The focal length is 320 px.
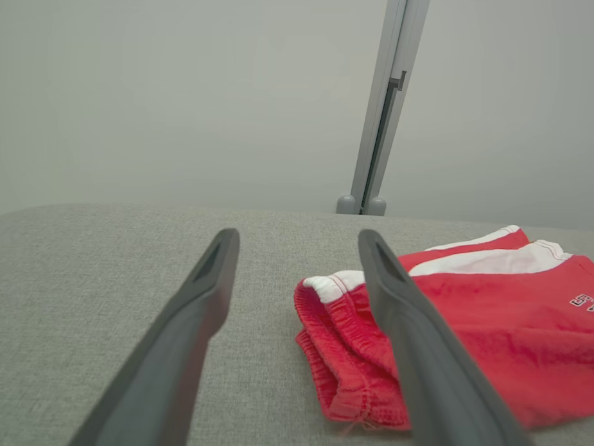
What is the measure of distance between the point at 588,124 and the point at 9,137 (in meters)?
1.175

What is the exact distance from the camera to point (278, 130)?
0.622 m

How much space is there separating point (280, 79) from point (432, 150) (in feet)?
1.101

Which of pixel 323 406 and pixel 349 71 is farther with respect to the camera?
pixel 349 71

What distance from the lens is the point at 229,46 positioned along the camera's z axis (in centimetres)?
54.1

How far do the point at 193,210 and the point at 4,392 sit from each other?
23.9cm

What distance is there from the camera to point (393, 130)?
2.031 feet

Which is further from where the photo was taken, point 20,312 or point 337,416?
point 20,312

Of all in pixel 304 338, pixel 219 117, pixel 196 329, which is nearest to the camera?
pixel 196 329

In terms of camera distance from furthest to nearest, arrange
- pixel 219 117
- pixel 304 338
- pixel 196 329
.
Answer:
pixel 219 117 > pixel 304 338 > pixel 196 329

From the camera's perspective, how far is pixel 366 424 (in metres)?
0.175

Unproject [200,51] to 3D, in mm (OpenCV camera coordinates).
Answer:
(-168, -301, 547)

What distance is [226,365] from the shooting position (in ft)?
0.671

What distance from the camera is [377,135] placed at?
638 mm

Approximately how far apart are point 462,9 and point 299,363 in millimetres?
602

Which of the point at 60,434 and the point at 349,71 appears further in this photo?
the point at 349,71

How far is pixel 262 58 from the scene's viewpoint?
55.0 cm

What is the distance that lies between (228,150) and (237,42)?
0.201 m

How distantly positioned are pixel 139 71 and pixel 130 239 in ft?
1.306

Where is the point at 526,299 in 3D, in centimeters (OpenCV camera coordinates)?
(18.0, 6.0, 23.9)

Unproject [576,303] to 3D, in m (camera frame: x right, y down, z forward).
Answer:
(0.224, 0.064, 0.241)

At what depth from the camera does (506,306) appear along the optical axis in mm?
226

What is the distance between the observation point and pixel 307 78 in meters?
0.567
